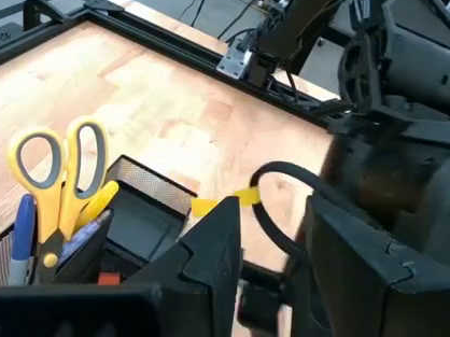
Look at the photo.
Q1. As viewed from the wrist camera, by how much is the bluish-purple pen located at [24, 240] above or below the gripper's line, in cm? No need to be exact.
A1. 10 cm down

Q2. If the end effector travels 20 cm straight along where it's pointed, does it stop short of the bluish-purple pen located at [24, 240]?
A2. no

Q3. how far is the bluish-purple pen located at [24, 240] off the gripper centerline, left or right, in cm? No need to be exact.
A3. 17 cm to the left

